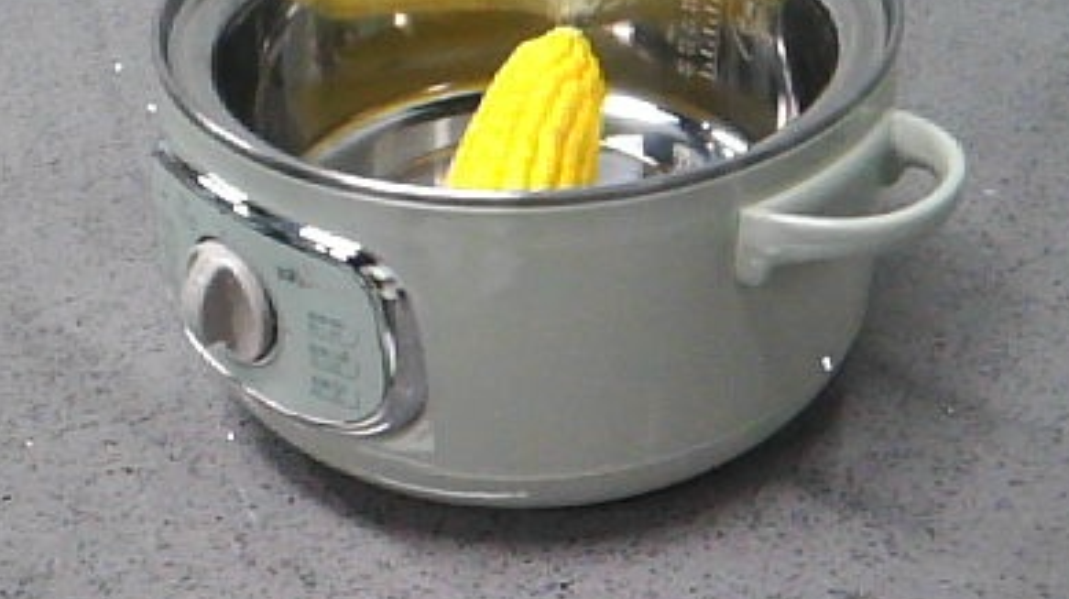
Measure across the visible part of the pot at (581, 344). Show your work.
Actual size ≈ 23.5 cm
Opposite edges: (157, 188), (962, 173)
Size in pixels = √((962 − 157)² + (188 − 173)²) = 805 px
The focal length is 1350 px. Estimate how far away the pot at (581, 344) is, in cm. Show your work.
Distance from the camera = focal length × actual size / size in pixels = 1350 × 23.5 / 805 = 39.4 cm
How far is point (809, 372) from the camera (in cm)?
42.9
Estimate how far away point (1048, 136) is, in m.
0.61
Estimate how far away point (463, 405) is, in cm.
39.3
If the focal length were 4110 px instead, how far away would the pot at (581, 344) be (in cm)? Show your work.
Distance from the camera = focal length × actual size / size in pixels = 4110 × 23.5 / 805 = 120.0 cm
